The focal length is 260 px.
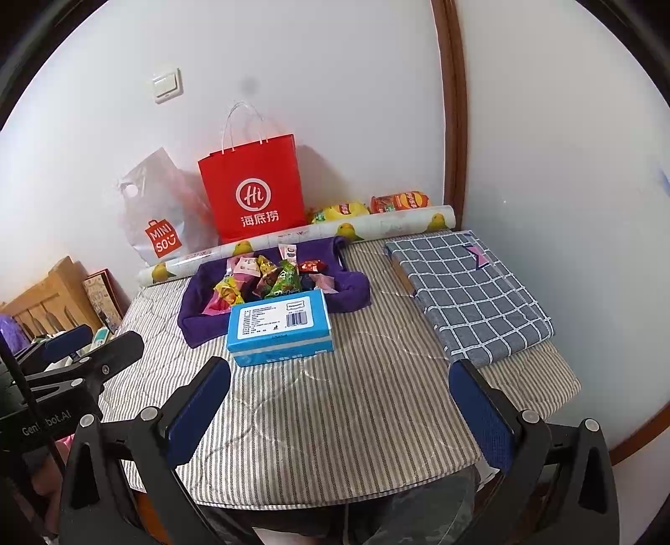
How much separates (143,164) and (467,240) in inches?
30.18

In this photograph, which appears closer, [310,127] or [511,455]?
[511,455]

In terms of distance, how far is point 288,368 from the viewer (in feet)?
1.21

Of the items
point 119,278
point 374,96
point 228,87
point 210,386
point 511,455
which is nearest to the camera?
point 511,455

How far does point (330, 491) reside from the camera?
0.23 m

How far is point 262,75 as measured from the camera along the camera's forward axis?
48.1cm

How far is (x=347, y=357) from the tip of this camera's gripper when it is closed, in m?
0.26

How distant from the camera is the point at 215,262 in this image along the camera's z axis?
0.57 m

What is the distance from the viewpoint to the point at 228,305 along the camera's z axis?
458mm

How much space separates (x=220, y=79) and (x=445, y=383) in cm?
83.0

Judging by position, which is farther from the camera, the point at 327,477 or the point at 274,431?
the point at 274,431

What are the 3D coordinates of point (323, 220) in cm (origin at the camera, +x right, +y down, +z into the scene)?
(-4.5, -17.0, 66.2)

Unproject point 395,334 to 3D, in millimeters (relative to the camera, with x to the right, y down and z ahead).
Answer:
(90, 79, 407)

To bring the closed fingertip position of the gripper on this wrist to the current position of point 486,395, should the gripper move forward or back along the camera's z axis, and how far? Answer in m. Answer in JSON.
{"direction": "back", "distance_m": 0.053}

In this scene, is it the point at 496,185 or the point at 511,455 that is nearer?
the point at 511,455

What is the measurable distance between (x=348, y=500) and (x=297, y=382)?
182 mm

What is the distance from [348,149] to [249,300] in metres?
0.49

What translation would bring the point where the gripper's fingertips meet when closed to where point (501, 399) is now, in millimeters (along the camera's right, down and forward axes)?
(57, 5, -55)

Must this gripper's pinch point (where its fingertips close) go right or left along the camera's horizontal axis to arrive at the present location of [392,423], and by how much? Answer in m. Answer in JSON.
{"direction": "right", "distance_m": 0.066}

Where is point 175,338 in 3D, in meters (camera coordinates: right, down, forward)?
(-0.328, 0.106, 0.433)

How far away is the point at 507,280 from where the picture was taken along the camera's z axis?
1.440 feet

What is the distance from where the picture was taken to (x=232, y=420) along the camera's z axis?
304 mm

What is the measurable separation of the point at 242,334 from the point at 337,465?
223mm

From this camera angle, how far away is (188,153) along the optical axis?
1.843 ft

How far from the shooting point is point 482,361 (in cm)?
31.9

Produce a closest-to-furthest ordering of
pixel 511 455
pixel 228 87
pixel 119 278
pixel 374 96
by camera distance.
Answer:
1. pixel 511 455
2. pixel 228 87
3. pixel 374 96
4. pixel 119 278

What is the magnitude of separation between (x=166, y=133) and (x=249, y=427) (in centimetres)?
74.2
